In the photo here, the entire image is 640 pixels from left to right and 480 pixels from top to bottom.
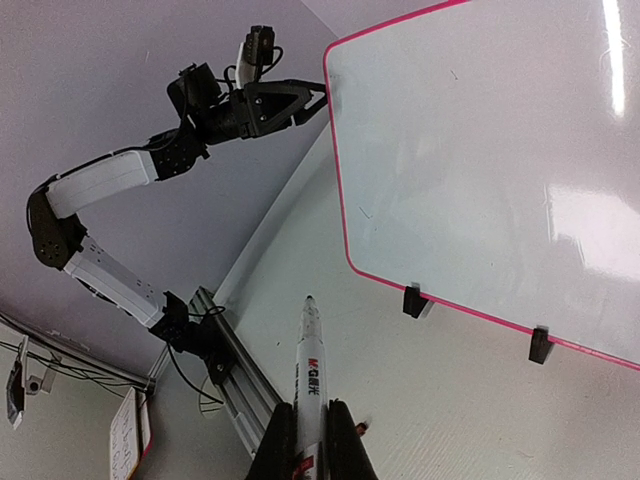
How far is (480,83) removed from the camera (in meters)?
0.238

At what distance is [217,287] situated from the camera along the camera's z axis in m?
0.853

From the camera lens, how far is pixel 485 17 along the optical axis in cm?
20.9

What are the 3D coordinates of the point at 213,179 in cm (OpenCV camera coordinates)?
(-23.2, -14.4, 77.7)

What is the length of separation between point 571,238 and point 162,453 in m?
0.843

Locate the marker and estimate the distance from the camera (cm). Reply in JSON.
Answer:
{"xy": [310, 385], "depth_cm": 9.3}

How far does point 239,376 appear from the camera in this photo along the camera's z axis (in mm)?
574

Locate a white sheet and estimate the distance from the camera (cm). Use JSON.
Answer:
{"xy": [128, 440], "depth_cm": 69.7}

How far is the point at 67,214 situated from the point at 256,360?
1.310 feet

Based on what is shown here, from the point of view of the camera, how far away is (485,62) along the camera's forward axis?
227mm

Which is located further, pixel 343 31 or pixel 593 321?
pixel 343 31

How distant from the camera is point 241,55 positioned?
1.275ft

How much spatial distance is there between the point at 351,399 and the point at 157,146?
425mm

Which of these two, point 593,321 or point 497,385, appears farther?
point 497,385

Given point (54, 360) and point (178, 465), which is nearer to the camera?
point (178, 465)

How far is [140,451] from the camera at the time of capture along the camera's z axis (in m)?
0.628

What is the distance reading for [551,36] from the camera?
0.600 feet

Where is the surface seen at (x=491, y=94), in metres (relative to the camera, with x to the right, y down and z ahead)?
(0.144, -0.118, 0.236)

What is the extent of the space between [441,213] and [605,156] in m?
0.167
